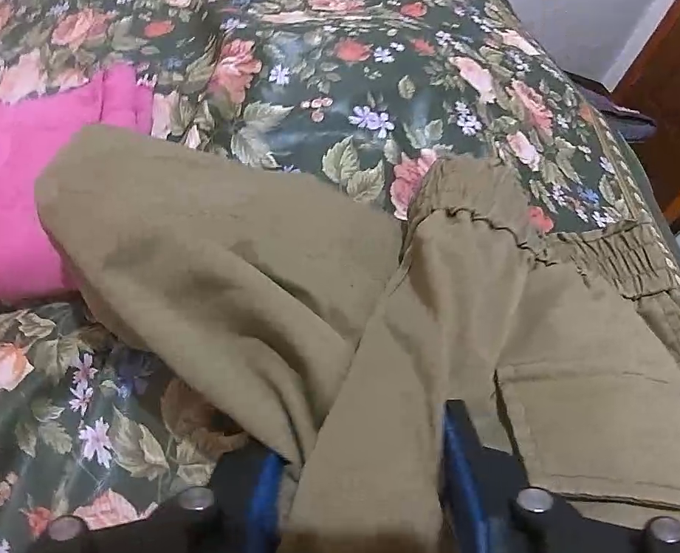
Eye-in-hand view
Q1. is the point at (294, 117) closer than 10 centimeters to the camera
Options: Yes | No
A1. No

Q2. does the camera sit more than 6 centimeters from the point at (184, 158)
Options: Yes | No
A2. Yes

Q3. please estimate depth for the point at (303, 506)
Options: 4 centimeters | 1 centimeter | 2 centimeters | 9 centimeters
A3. 9 centimeters

